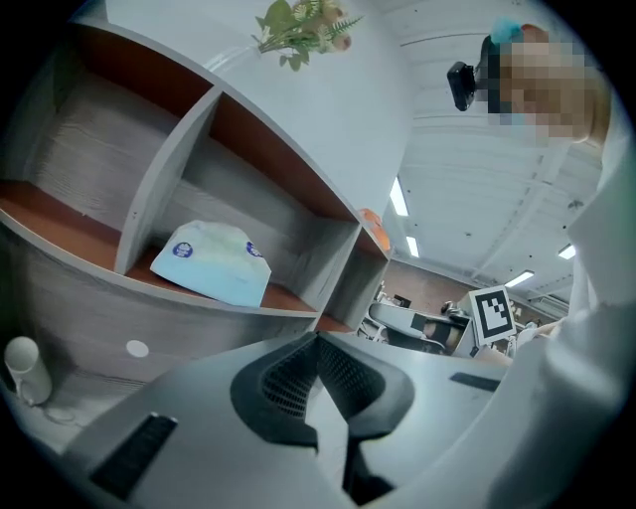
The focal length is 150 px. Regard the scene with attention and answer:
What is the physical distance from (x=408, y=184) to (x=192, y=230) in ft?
9.109

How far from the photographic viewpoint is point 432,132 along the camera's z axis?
3.746 feet

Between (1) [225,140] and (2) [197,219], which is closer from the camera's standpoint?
(1) [225,140]

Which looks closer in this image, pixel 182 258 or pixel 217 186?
pixel 182 258

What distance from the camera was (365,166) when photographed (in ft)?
1.524

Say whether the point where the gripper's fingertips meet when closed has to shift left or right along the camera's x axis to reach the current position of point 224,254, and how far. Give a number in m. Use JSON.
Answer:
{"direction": "left", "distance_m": 0.118}

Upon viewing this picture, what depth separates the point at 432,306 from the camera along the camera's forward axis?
12.672 ft

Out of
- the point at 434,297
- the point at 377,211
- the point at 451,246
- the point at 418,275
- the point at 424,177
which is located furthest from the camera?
the point at 418,275

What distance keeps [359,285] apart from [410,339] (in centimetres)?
36.0

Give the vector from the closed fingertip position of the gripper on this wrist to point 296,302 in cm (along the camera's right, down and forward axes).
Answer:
(-5.4, 4.6, 18.9)

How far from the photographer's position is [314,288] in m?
0.322

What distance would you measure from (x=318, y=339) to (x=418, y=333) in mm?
139

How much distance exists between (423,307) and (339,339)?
533.6cm

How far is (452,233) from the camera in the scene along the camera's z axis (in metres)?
2.524

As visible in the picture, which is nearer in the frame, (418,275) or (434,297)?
(434,297)

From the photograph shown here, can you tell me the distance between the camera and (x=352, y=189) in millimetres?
448

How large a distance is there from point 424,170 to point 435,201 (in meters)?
0.693

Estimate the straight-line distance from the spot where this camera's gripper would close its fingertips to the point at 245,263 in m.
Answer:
0.121

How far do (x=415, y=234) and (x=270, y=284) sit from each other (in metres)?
4.001

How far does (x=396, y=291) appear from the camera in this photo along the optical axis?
4.608 metres

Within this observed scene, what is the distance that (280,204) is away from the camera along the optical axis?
1.027 feet

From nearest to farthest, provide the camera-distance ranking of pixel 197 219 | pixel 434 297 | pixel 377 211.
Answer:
1. pixel 197 219
2. pixel 377 211
3. pixel 434 297

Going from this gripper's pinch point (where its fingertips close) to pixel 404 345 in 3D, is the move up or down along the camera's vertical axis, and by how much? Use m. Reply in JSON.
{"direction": "down", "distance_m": 0.076}

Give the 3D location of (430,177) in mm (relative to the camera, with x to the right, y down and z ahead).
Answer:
(1625, -1125, 1739)

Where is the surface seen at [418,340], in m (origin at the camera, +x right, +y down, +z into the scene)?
(0.130, 0.111, 0.158)

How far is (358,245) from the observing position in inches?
19.18

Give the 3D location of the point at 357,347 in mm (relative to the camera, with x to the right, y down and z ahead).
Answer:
(23, 57, 82)
